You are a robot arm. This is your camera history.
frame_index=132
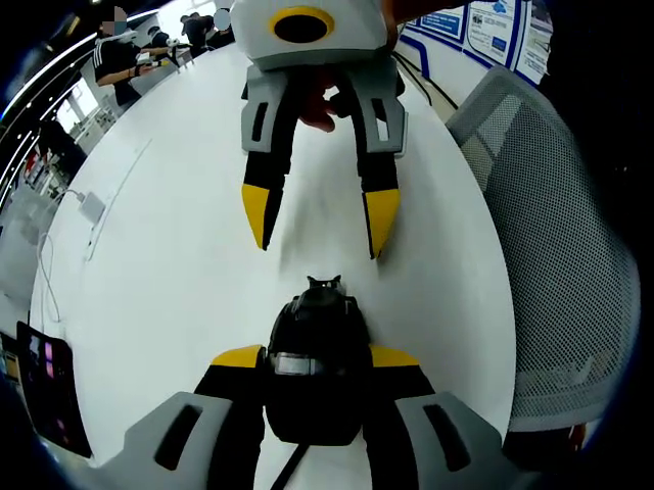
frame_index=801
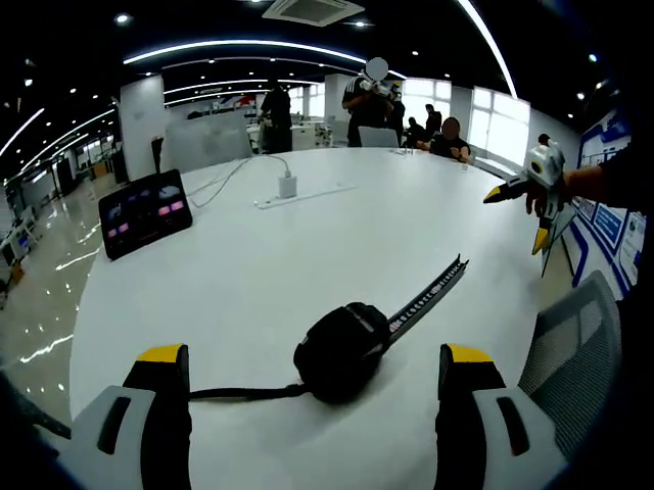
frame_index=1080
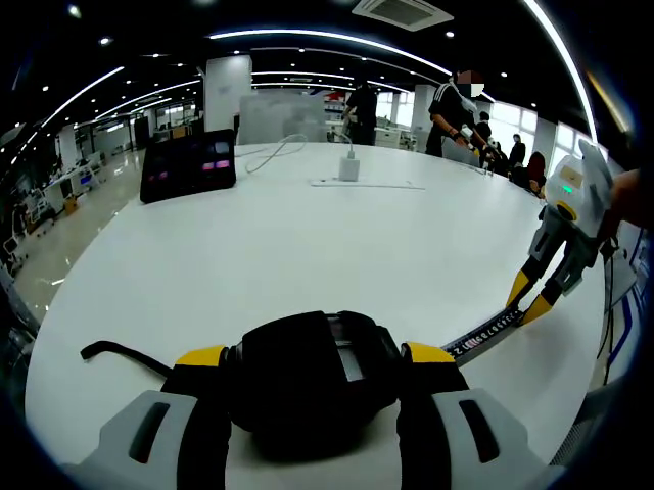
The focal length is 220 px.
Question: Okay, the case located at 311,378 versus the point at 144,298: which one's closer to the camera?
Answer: case located at 311,378

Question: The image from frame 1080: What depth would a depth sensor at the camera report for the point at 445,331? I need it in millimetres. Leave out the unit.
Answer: 171

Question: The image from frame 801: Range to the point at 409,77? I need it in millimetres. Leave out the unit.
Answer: 4305

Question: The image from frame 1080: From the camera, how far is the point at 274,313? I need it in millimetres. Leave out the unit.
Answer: 179

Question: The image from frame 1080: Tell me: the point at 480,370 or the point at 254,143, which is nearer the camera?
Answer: point at 480,370

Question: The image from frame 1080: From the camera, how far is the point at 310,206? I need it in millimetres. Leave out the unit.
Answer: 358

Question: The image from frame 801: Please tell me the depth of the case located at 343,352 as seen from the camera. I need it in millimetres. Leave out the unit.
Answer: 140

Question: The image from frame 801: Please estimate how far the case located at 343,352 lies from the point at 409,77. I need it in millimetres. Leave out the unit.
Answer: 6913

